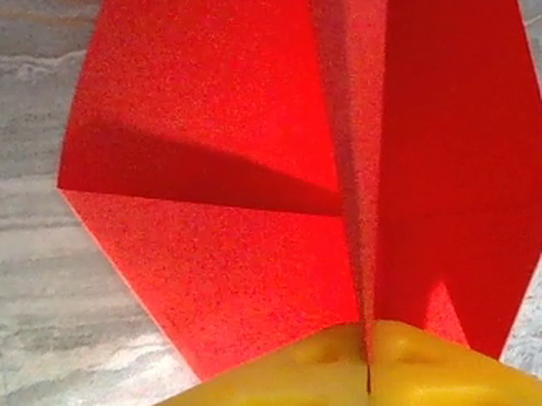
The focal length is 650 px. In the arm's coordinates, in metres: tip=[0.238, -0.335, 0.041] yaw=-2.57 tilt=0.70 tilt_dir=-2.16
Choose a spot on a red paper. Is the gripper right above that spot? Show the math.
Red paper: at (307, 146)
Spot straight below the gripper: (284, 301)
Offset right in the image ≈ 0.005 m
Offset up in the image ≈ 0.026 m
Image right, in the arm's axes = (cos(yaw), sin(yaw)) = (cos(-2.57), sin(-2.57)) = (-0.841, -0.541)
Image up, in the arm's axes = (-sin(yaw), cos(yaw)) = (0.541, -0.841)
Move = offset right × image right + offset up × image up = 0.005 × (-0.841, -0.541) + 0.026 × (0.541, -0.841) = (0.010, -0.025) m
Target = tip + move = (0.238, -0.335) + (0.010, -0.025) = (0.248, -0.360) m
Length of the move = √(0.010² + (-0.025)²) = 0.027 m
Lined up (within 0.02 m)? 0.027 ≥ 0.02, so no
